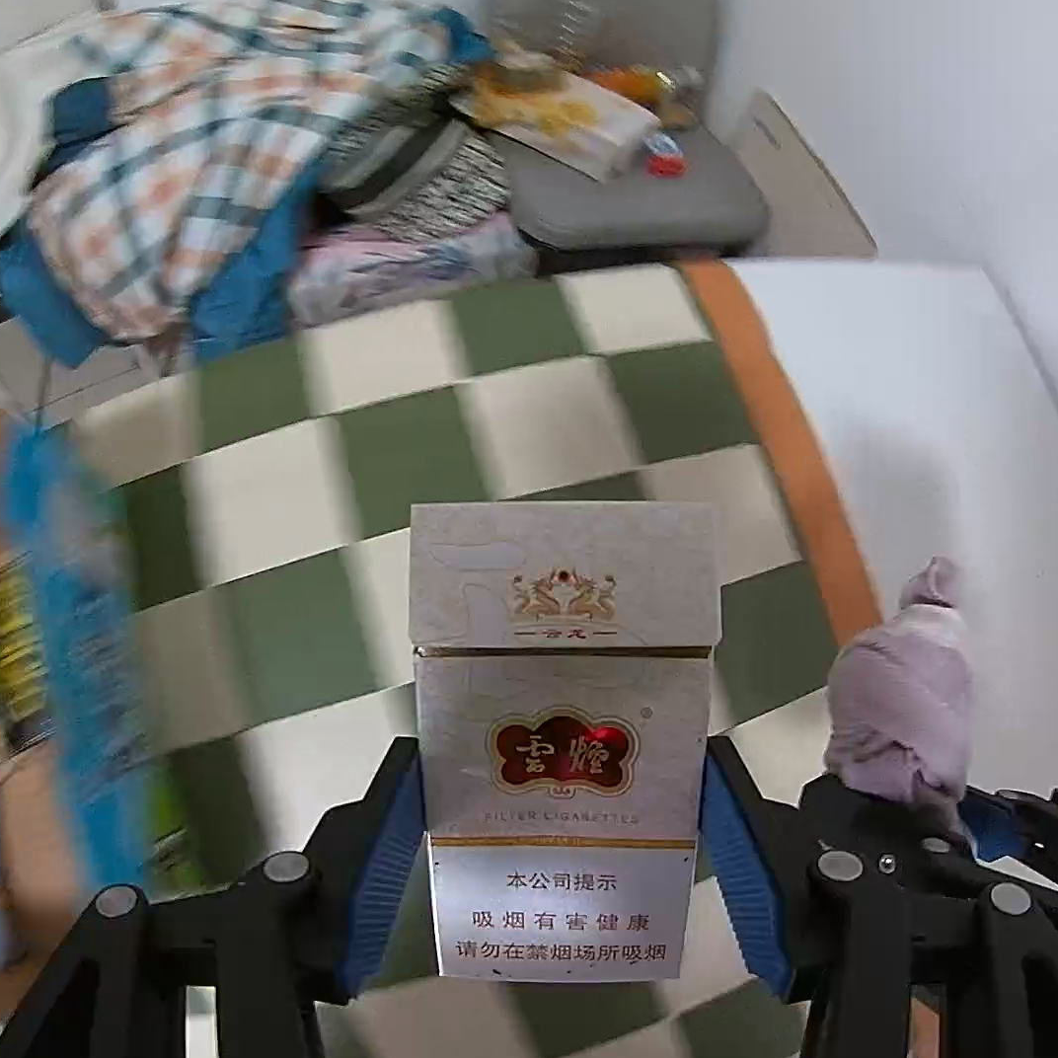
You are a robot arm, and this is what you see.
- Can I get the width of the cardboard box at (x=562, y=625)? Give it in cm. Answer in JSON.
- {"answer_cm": 5.4}
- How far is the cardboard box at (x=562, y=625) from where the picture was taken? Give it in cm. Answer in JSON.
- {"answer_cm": 10.9}
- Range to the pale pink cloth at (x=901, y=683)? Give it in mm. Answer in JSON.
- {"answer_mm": 159}
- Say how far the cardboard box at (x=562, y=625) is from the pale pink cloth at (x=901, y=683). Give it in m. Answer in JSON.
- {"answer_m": 0.115}
